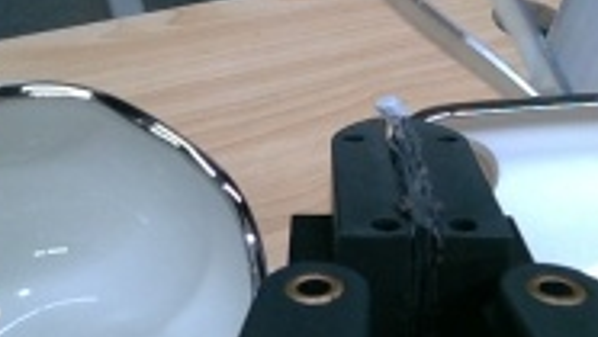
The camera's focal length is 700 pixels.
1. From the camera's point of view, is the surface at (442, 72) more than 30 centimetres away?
yes
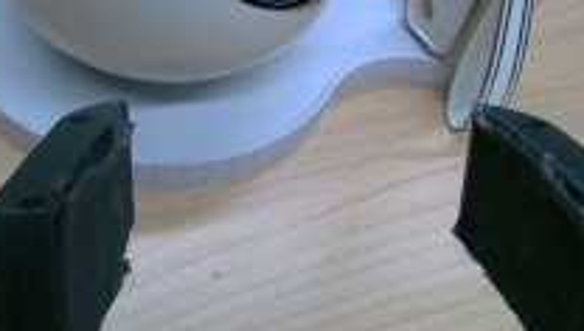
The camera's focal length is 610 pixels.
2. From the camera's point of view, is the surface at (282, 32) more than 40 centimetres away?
no
